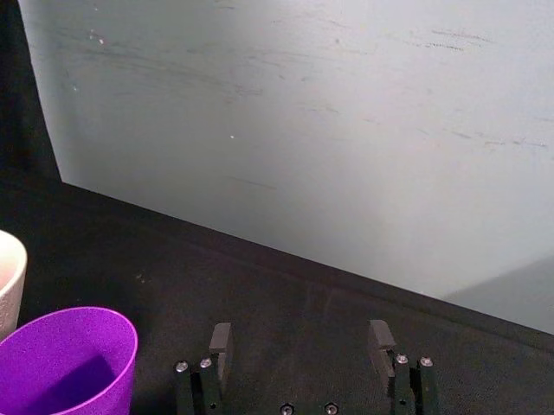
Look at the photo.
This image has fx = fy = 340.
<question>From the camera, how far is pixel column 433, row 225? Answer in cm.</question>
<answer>66.5</answer>
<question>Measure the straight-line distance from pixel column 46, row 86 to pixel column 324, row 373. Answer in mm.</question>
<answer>921</answer>
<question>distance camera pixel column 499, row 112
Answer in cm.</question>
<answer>56.0</answer>
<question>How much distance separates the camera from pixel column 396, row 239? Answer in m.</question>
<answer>0.699</answer>
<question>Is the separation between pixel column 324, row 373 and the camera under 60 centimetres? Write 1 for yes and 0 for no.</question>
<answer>1</answer>
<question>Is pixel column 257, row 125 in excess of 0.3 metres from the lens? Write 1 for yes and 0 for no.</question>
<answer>1</answer>
